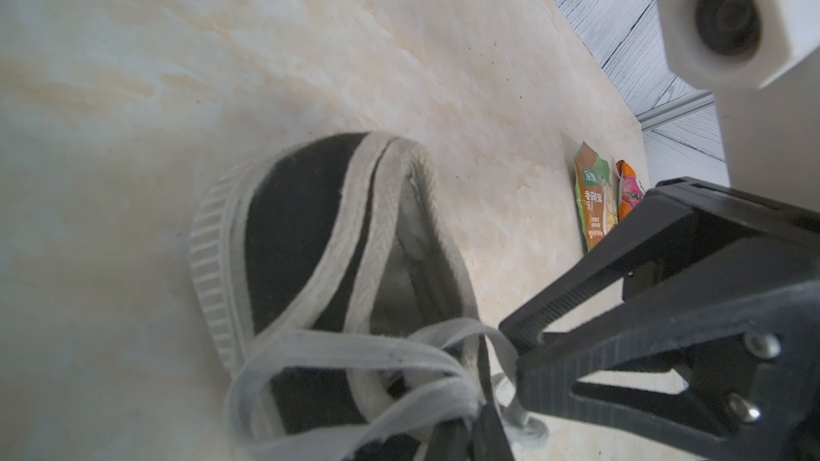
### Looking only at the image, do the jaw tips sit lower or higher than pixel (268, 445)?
higher

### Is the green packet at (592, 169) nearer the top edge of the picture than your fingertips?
yes

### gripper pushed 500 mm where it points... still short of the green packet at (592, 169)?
no

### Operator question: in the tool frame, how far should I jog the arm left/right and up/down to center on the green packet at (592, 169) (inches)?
right 6.5 in; down 1.5 in

